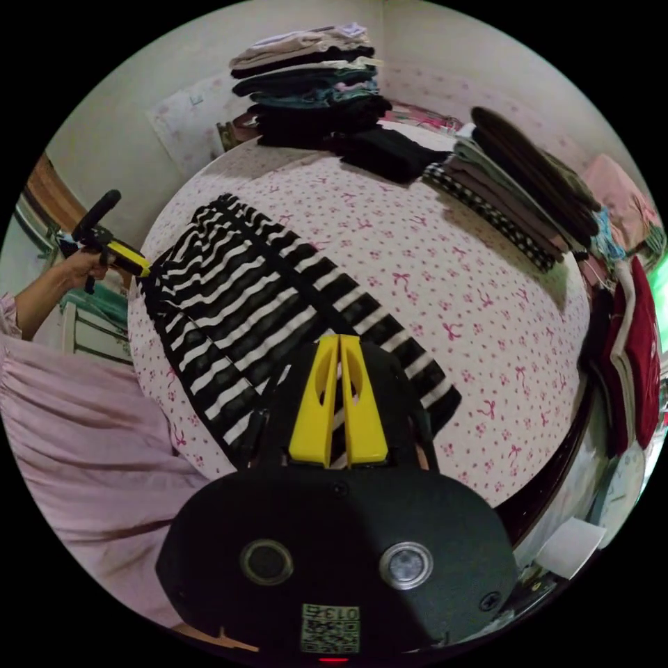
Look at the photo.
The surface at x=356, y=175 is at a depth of 314 mm.
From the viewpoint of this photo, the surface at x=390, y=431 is 65 mm away.
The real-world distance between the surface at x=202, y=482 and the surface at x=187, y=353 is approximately 169 mm.
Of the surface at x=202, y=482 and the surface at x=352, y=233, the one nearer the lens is the surface at x=202, y=482.
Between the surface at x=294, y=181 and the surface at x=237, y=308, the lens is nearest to the surface at x=237, y=308.
